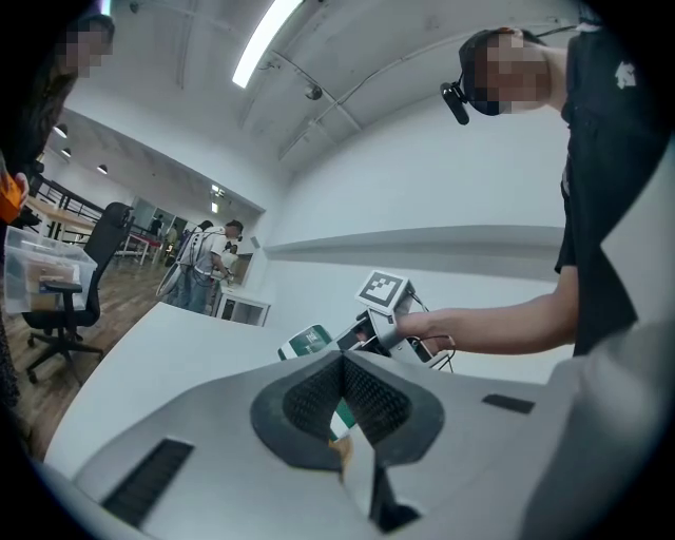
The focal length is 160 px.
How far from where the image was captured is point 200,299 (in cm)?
152.6

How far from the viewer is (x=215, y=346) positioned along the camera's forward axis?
486mm

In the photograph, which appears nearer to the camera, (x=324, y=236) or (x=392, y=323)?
(x=392, y=323)

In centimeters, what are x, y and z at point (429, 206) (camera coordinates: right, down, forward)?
(45.4, -32.0, 70.2)

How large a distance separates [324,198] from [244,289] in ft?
5.547

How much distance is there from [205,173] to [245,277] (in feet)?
6.046

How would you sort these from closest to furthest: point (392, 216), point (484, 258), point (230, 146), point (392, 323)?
1. point (392, 323)
2. point (484, 258)
3. point (392, 216)
4. point (230, 146)

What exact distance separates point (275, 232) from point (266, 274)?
0.658 metres

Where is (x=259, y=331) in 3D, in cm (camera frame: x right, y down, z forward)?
(-45.9, 36.0, 83.5)

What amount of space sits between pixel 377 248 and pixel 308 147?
7.386 feet

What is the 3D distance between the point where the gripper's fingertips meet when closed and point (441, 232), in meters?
0.765

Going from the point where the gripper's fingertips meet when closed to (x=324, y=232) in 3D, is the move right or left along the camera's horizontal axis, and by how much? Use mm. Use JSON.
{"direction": "left", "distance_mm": 128}

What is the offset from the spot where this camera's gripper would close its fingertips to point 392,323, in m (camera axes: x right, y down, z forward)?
(0.064, 0.018, 0.090)

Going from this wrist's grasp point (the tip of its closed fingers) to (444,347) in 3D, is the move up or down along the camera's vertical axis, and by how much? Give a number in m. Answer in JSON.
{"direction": "down", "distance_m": 0.056}

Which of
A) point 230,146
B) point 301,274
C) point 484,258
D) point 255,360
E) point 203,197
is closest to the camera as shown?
point 255,360

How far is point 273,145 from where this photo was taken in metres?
2.415

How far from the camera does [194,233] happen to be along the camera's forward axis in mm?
1385

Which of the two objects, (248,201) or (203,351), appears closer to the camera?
(203,351)

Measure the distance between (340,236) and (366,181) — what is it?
0.492 m

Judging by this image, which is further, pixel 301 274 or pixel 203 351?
pixel 301 274

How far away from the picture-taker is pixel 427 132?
858 millimetres

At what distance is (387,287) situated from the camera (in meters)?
0.236

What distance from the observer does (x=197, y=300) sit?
1.496 m

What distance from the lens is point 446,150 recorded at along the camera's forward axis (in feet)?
2.347

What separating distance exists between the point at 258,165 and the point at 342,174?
1946 mm

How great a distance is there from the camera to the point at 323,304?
122.7 centimetres

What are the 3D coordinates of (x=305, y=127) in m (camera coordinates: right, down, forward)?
(-0.507, -2.156, 1.888)
